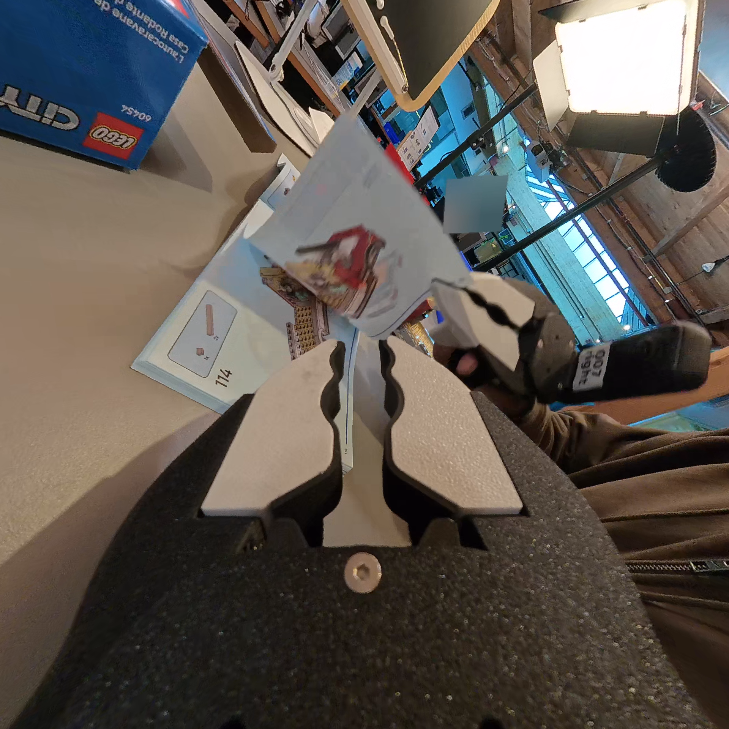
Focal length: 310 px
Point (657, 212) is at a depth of 464.8 cm.
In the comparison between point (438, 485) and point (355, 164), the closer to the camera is point (438, 485).
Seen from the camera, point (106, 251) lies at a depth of 13.6 cm.
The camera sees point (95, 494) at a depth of 9.6 cm.
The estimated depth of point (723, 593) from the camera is 20.1 cm.
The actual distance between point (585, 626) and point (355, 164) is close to 18.7 cm.
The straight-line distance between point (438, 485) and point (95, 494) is 10.6 cm.
